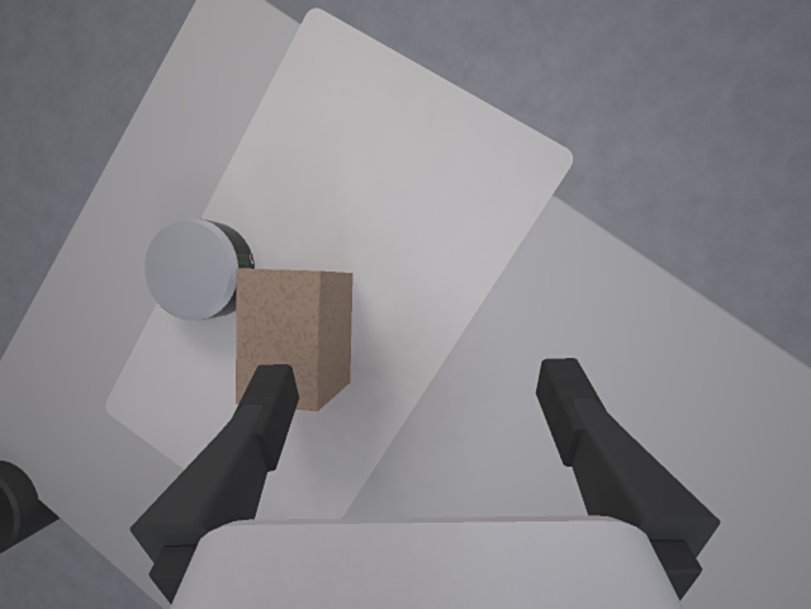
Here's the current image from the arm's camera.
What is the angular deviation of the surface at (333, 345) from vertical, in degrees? 0°
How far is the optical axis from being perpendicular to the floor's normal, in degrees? 80°
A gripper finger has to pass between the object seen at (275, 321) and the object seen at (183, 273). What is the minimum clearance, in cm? 3 centimetres
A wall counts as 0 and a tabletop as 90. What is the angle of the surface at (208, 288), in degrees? 90°
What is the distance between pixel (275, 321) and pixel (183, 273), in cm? 11 centimetres
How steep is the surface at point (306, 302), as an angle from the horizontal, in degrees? 0°
